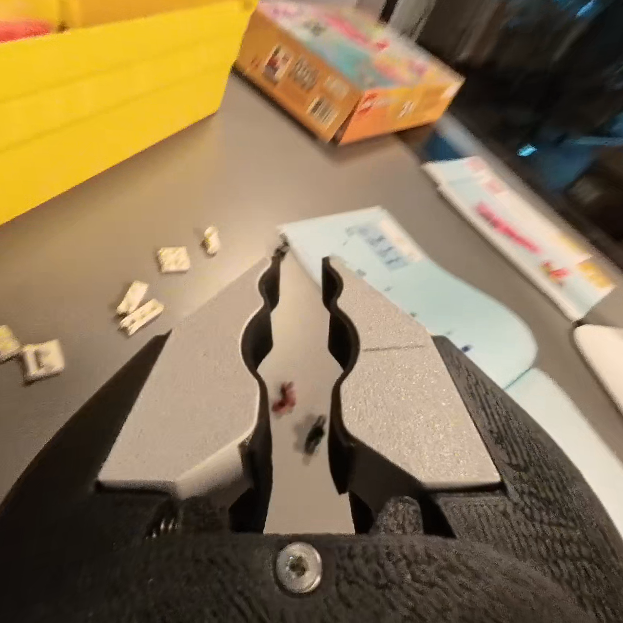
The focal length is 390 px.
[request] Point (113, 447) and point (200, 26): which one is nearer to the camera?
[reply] It's point (113, 447).
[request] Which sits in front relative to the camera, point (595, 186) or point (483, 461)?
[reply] That's point (483, 461).
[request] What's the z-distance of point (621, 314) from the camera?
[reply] It's about 42.9 cm away.
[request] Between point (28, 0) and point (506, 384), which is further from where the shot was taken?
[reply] Farther: point (28, 0)
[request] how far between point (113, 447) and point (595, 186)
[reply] roughly 323.3 cm
